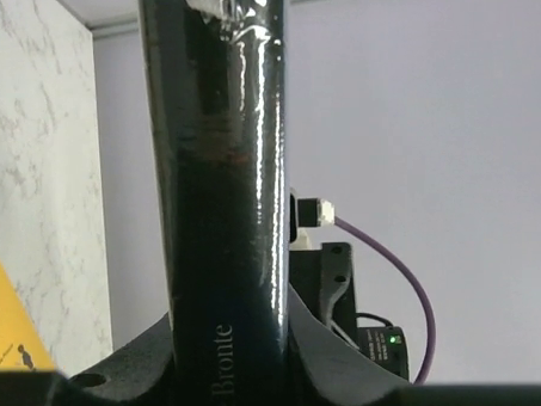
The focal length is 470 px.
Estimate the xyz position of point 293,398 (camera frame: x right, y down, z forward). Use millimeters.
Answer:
(4, 36, 85)

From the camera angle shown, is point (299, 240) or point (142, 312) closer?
point (299, 240)

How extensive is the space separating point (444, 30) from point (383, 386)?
93.1 centimetres

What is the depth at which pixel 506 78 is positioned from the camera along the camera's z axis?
0.867 m

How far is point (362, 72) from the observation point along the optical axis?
89.3 cm

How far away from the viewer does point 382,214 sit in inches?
33.94

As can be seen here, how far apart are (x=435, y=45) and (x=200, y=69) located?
91.7 centimetres

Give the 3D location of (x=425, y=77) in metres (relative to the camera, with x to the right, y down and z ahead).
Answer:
(0.281, -0.228, 0.881)

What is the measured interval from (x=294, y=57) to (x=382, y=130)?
0.712ft

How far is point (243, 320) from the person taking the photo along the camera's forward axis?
7.2cm

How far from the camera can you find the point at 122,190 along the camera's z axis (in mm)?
917

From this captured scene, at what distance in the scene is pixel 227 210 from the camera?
0.222ft

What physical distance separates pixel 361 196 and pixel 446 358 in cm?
32.4

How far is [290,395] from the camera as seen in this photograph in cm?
8.8

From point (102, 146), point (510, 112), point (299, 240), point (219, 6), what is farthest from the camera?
point (102, 146)

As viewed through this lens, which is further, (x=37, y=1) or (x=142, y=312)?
(x=142, y=312)

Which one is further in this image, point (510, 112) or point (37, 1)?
point (510, 112)

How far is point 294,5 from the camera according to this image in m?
0.919

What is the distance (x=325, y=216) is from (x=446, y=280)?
54.5 cm

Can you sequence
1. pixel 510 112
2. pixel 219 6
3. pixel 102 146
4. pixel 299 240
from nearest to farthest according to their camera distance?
pixel 219 6, pixel 299 240, pixel 510 112, pixel 102 146

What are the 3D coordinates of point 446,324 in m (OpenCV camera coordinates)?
(0.309, 0.215, 0.830)

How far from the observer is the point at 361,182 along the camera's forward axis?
2.862ft
